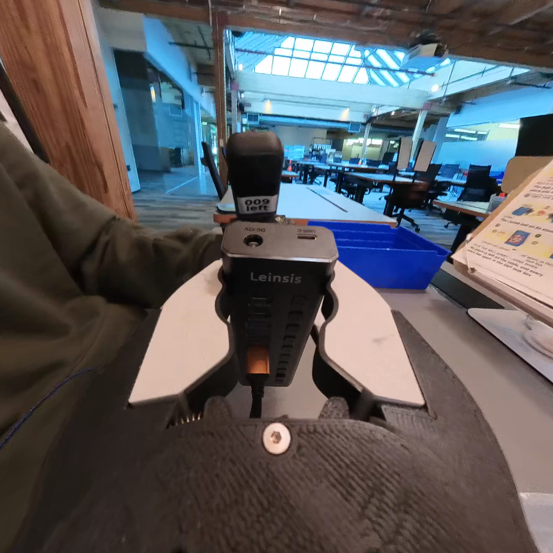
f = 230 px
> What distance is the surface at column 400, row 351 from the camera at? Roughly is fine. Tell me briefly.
From the lens, the surface at column 400, row 351 is about 7 cm away.
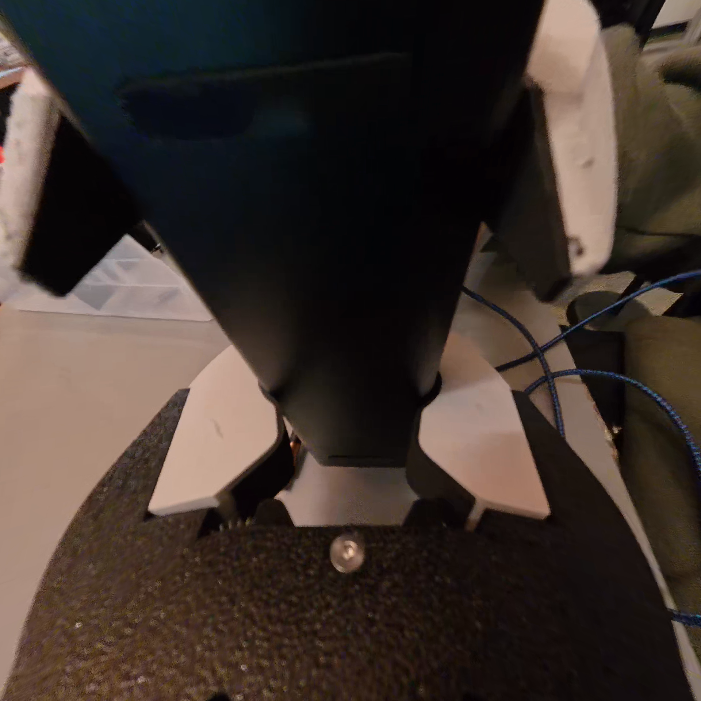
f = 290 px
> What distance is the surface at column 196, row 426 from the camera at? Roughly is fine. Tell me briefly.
From the lens, the surface at column 196, row 426 is about 8 cm away.
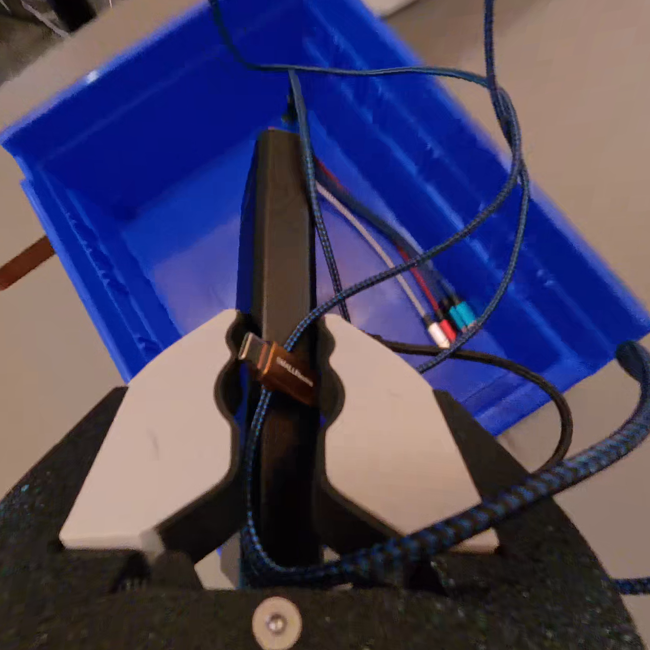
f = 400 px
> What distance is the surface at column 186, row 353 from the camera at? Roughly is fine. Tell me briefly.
From the lens, the surface at column 186, row 353 is about 10 cm away.
